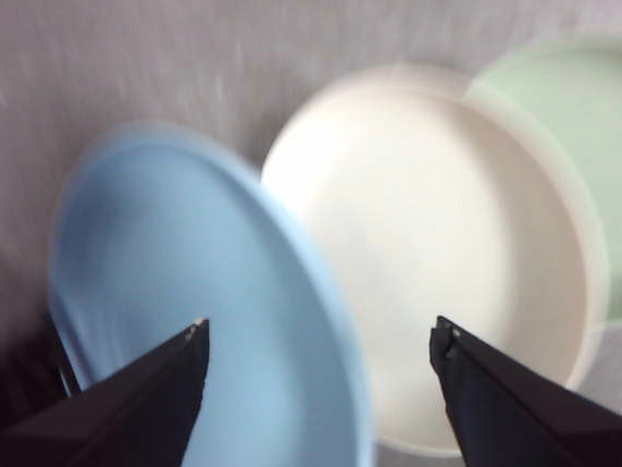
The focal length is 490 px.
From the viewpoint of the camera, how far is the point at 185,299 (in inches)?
9.27

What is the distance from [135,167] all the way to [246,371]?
0.340 ft

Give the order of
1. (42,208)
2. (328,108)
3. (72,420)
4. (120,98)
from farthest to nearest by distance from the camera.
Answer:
1. (120,98)
2. (42,208)
3. (328,108)
4. (72,420)

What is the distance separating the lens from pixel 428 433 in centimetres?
25.7

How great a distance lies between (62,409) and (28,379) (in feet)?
0.732

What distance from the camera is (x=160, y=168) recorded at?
219 millimetres

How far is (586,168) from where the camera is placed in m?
0.337

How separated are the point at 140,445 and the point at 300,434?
0.113m

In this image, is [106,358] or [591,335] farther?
[106,358]

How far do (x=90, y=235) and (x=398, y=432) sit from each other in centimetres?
19.2

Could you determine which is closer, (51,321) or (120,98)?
(51,321)

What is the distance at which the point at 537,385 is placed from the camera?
0.303 feet

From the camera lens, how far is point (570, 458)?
0.073m

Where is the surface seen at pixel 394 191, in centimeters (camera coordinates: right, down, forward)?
(4.7, -2.4, 27.8)

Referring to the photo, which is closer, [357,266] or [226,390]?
[226,390]

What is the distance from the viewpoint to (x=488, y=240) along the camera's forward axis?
24.3 cm

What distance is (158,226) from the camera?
235mm

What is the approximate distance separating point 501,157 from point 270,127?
8.70 inches

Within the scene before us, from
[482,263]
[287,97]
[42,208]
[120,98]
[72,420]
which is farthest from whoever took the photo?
[287,97]

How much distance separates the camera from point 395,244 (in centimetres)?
28.1

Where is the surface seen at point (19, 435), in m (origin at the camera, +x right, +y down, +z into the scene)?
(-0.038, 0.027, 0.066)

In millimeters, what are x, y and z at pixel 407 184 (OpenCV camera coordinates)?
(53, -27, 273)

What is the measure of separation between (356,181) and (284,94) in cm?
16.4
